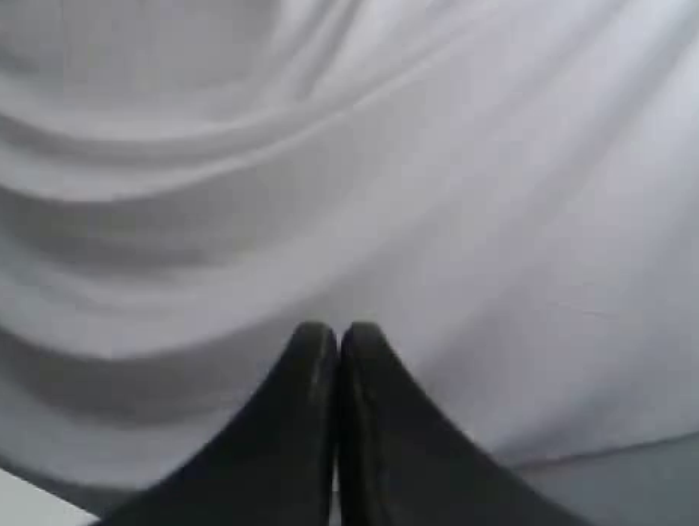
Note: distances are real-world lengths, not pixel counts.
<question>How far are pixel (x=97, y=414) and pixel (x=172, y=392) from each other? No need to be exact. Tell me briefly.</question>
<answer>Roughly 12 cm in a straight line.</answer>
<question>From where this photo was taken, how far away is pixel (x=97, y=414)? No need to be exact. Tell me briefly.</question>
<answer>110 cm from the camera.</answer>
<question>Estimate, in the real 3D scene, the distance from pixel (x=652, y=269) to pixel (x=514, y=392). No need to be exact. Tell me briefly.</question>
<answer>Best guess: 27 cm.</answer>
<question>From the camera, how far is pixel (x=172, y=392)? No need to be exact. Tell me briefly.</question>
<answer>107 cm or so.</answer>
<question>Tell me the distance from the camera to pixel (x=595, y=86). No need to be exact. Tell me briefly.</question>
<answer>About 101 cm.</answer>
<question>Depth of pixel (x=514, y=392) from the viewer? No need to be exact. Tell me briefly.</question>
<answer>Approximately 113 cm.</answer>
